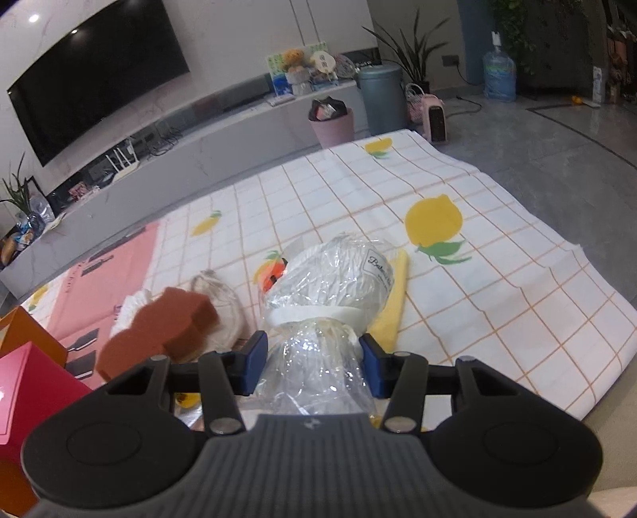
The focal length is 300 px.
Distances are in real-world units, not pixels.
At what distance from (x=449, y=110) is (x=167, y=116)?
1830 mm

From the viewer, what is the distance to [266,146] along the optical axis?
1.562 meters

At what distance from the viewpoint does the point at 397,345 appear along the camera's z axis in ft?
0.768

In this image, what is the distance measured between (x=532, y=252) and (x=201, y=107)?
185.1cm

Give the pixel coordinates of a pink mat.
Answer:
[108, 263]

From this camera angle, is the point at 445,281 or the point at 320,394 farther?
the point at 445,281

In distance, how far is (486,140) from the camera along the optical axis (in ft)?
4.205

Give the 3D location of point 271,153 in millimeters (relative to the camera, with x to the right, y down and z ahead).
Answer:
(-246, -662, 1597)

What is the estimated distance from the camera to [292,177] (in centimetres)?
49.3

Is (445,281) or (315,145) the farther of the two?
(315,145)

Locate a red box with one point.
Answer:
(20, 391)

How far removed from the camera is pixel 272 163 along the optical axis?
1589 millimetres

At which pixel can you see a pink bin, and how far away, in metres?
(333,126), 1.234 metres

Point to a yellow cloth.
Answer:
(392, 307)

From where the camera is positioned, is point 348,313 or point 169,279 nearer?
point 348,313

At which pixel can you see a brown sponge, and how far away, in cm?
[159,331], 21.8 cm

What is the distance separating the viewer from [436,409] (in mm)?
187

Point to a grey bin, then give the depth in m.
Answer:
[380, 100], 1.349 m

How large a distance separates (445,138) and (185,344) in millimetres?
1487

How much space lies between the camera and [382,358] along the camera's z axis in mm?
95

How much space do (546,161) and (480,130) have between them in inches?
18.02

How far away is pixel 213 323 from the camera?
0.253 meters

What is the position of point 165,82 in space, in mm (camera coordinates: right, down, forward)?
(-835, -1052, 1279)
